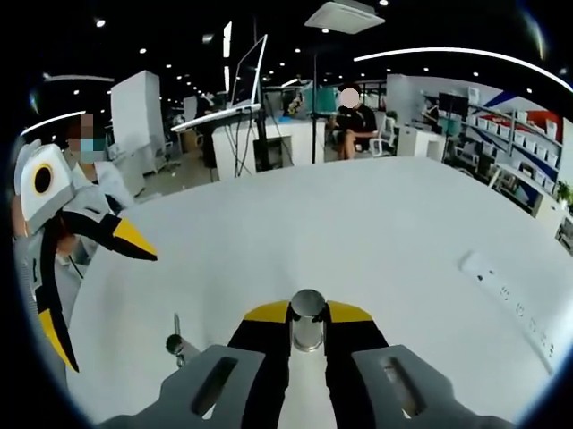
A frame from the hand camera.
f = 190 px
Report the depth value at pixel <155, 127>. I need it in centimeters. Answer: about 272.4 cm
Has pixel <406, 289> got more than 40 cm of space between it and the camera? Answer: no
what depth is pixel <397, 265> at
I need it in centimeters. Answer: about 19.7 cm
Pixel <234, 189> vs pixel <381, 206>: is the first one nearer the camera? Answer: no
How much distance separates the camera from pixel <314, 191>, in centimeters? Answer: about 36.6 cm
